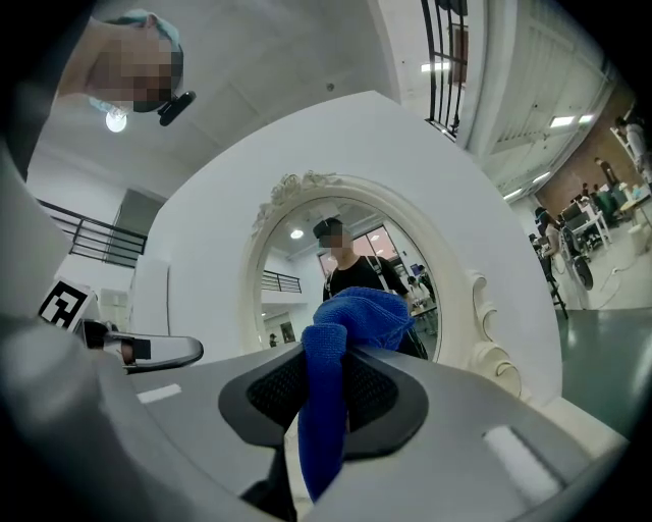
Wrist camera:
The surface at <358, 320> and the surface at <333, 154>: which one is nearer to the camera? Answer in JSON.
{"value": "surface at <358, 320>"}
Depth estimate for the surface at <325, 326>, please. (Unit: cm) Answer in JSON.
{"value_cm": 8.9}
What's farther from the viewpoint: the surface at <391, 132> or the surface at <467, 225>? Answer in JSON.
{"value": "surface at <391, 132>"}
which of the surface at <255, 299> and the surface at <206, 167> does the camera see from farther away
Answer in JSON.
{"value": "surface at <206, 167>"}
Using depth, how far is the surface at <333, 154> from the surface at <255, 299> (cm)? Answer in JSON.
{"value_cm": 51.5}
